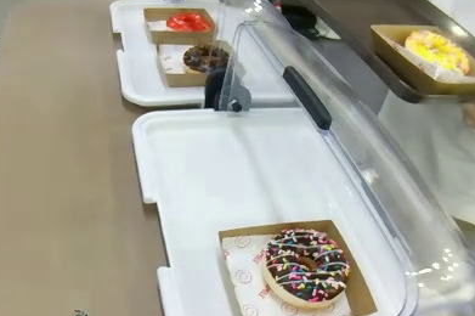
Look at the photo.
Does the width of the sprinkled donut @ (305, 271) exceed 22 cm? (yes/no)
No

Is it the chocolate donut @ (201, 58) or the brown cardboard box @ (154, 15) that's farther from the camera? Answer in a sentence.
Out of the chocolate donut @ (201, 58) and the brown cardboard box @ (154, 15), the one further from the camera is the brown cardboard box.

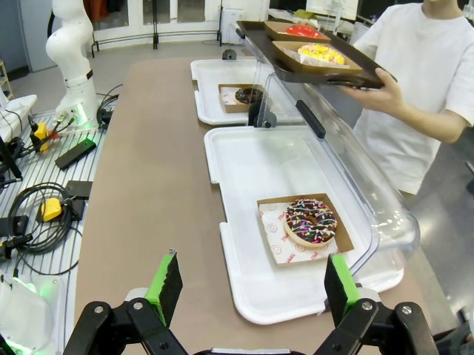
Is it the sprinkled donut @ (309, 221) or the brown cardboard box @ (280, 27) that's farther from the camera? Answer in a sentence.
Out of the sprinkled donut @ (309, 221) and the brown cardboard box @ (280, 27), the one further from the camera is the brown cardboard box.

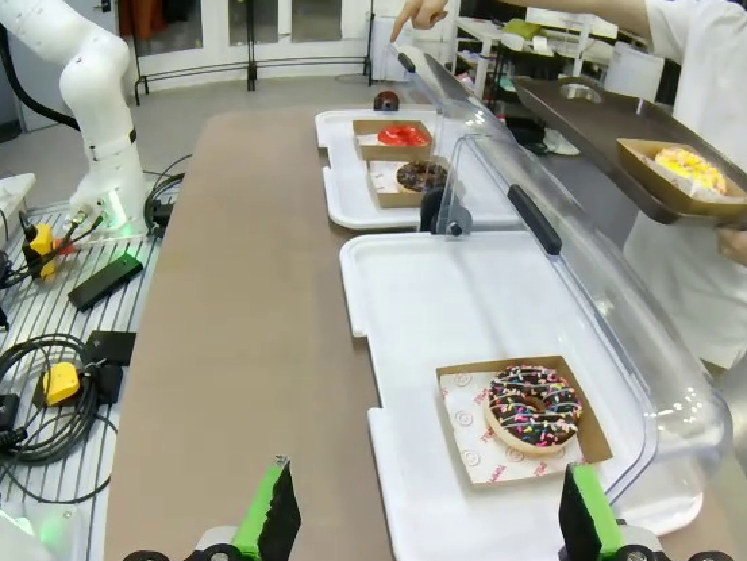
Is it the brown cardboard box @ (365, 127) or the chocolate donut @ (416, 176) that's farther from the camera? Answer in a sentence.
Out of the brown cardboard box @ (365, 127) and the chocolate donut @ (416, 176), the one further from the camera is the brown cardboard box.

